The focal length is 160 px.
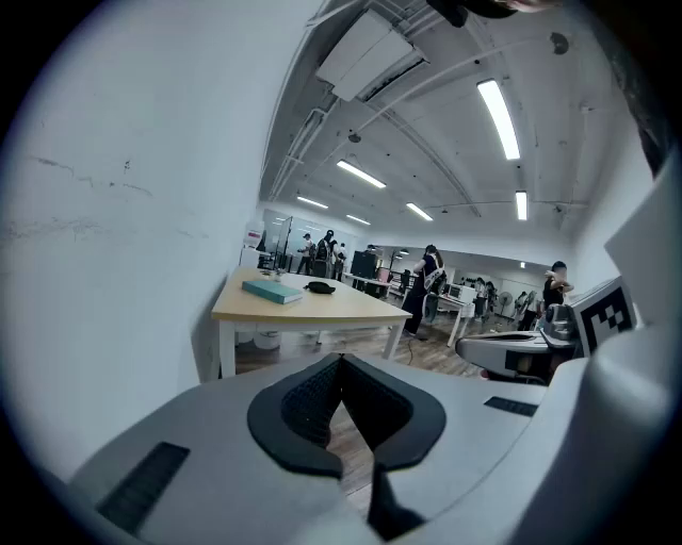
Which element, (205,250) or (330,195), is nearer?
(205,250)

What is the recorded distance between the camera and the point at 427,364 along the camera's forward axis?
66.17 inches

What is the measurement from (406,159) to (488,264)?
4222 millimetres

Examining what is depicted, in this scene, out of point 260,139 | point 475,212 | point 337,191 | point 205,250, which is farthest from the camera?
point 337,191

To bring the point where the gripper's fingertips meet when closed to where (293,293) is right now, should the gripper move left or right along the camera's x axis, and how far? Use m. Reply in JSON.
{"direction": "left", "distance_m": 0.228}

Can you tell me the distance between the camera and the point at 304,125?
1.801 meters

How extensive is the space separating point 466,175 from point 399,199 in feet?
8.212

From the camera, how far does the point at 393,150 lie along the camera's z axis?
116.43 inches

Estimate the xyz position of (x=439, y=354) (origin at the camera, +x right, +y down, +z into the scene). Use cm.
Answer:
(142.8, 120.2, 195.7)

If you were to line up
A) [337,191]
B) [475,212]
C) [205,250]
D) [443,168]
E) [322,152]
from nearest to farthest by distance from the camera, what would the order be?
[205,250]
[443,168]
[322,152]
[475,212]
[337,191]

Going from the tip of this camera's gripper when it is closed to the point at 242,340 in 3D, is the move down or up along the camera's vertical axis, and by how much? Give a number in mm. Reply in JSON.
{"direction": "down", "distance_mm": 616}

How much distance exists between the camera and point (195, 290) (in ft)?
1.407

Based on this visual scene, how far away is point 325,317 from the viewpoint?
608 mm

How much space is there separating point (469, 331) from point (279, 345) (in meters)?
4.301

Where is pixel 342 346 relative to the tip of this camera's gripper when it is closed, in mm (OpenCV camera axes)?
(13, 848, 1727)

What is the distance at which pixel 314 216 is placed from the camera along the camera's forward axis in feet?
17.845

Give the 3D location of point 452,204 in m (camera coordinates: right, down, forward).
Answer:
(3.398, -2.061, 4.104)

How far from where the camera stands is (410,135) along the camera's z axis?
2.173 m

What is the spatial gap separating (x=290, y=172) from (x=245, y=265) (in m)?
2.488

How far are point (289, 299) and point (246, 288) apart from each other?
8.59 inches

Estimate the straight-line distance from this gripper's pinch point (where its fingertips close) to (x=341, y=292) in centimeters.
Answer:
106.3

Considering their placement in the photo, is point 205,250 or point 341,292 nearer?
point 205,250

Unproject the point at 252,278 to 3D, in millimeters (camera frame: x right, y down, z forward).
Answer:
(-573, 40, 957)

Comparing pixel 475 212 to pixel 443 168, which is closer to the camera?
pixel 443 168

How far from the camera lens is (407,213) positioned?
5402 mm

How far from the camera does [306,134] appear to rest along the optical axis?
6.670 feet

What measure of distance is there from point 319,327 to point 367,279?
7.611 feet
